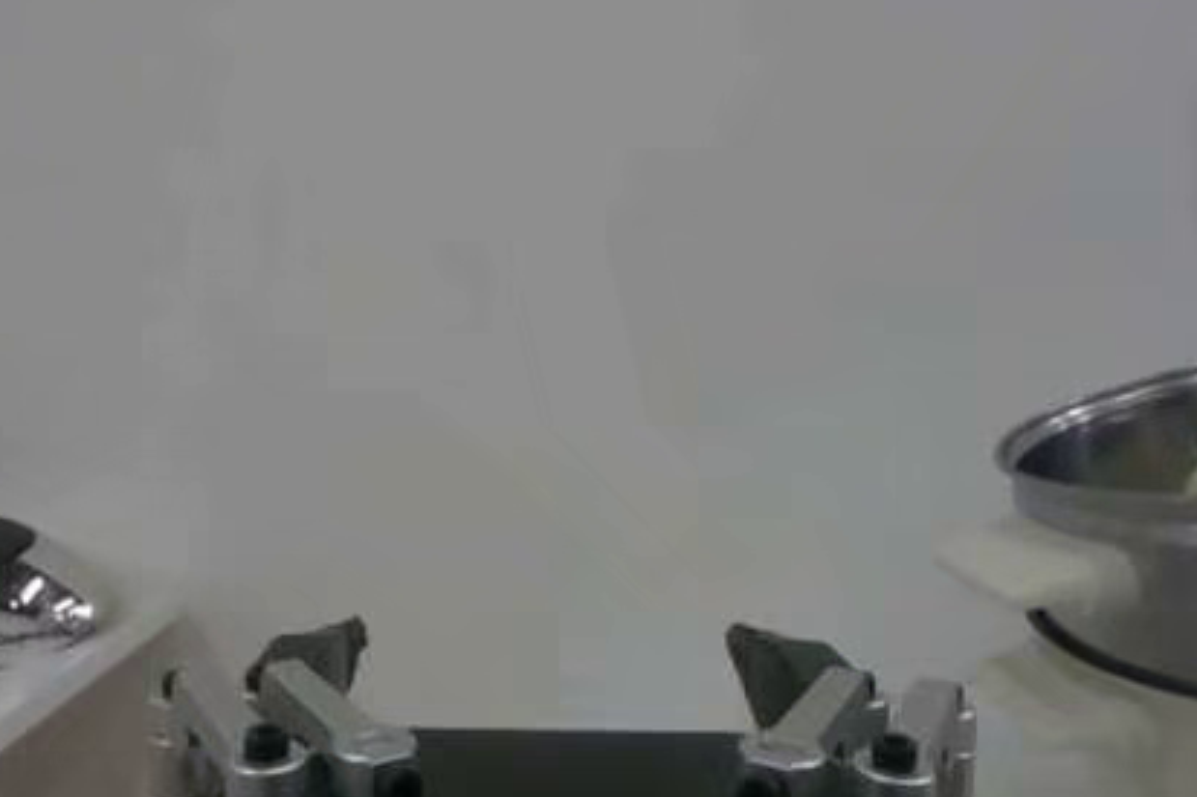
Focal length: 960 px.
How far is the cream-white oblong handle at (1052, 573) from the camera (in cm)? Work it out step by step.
Real size ≈ 7.6 cm
Edges: (950, 540), (1129, 598)
Apparent size = √((1129 - 950)² + (598 - 540)²) = 188 px
Distance = focal length · real size / apparent size = 960 · 7.6 / 188 = 38.8 cm
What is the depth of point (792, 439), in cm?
68.5
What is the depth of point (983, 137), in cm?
65.8
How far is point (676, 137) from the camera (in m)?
0.672
